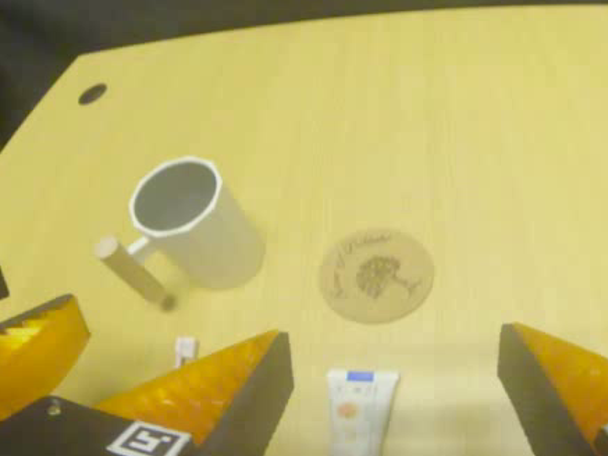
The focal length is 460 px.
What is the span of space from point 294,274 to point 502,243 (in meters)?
0.17

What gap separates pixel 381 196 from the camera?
403 mm

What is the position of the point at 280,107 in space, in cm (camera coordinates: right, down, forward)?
(-3.1, -16.2, 52.0)

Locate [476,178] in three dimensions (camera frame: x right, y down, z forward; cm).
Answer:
(15.7, -4.8, 38.5)

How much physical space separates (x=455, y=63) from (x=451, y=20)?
0.13 m

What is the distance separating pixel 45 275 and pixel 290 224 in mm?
292

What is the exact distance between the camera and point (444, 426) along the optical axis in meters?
0.27

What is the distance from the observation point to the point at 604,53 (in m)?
0.43

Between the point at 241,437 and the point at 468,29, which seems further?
the point at 468,29

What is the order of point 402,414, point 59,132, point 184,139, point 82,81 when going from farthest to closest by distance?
1. point 82,81
2. point 59,132
3. point 184,139
4. point 402,414

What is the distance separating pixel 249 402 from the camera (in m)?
0.12

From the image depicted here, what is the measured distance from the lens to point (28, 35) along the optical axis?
2.482 feet

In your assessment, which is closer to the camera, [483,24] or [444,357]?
[444,357]

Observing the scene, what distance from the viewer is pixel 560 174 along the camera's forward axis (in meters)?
0.36

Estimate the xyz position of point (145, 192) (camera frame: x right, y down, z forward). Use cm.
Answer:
(-12.7, -2.6, 34.1)

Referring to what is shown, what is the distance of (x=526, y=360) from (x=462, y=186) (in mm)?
285

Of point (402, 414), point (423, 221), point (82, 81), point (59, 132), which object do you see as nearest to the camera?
point (402, 414)

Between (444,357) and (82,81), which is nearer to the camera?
(444,357)

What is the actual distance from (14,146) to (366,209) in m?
0.61

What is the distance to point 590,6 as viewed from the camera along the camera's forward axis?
497 millimetres

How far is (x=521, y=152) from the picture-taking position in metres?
0.39

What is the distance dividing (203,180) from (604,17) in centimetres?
61.0

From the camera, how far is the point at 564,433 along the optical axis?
0.08m
